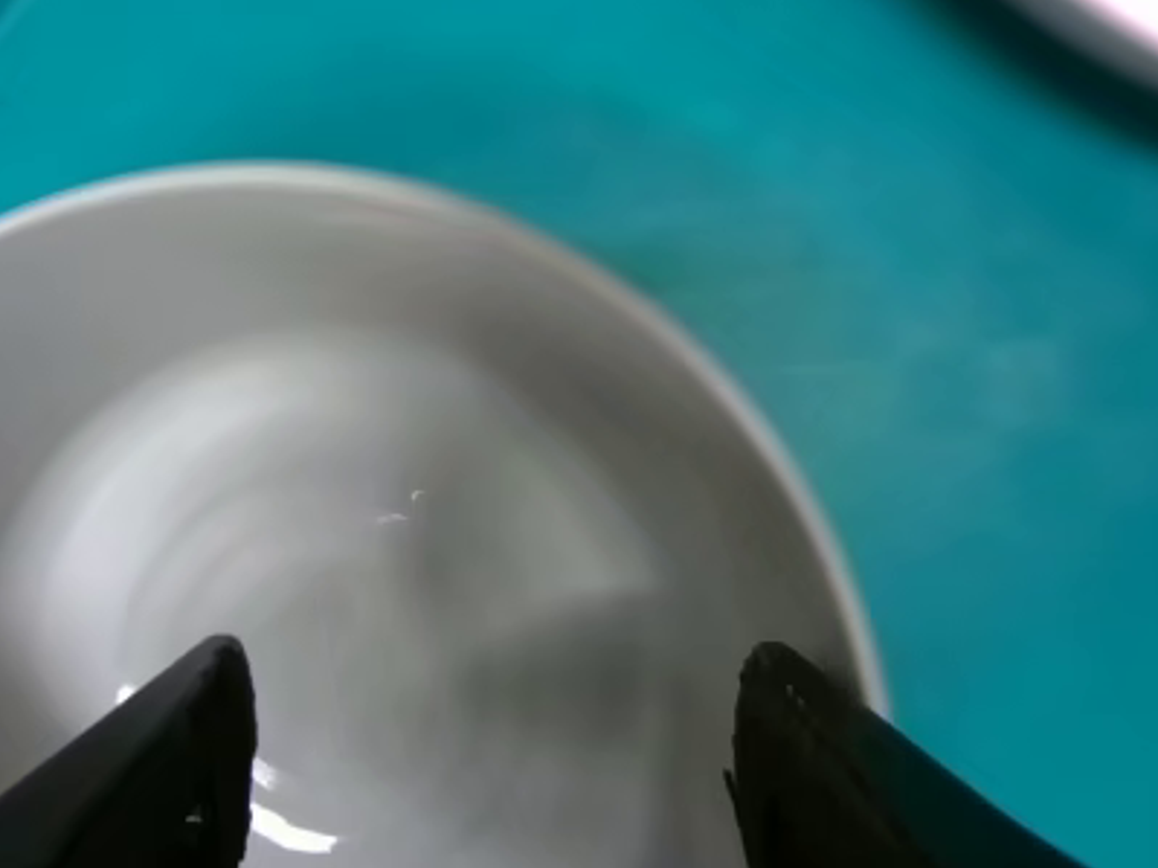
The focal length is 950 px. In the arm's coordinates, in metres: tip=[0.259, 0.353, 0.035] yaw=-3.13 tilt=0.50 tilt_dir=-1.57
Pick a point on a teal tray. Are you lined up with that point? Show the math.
Teal tray: at (1052, 291)
Going straight down, the gripper lands at: (490, 620)
Offset right in the image ≈ 0.082 m
Offset up in the image ≈ 0.046 m
Image right, in the arm's axes = (cos(yaw), sin(yaw)) = (cos(-3.13), sin(-3.13)) = (-1.000, -0.012)
Image up, in the arm's axes = (-sin(yaw), cos(yaw)) = (0.012, -1.000)
Move = offset right × image right + offset up × image up = 0.082 × (-1.000, -0.012) + 0.046 × (0.012, -1.000) = (-0.081, -0.047) m
Goal = tip + move = (0.259, 0.353) + (-0.081, -0.047) = (0.178, 0.306) m
Distance to move = √((-0.081)² + (-0.047)²) = 0.094 m
Lined up (within 0.02 m)? 0.094 ≥ 0.02, so no
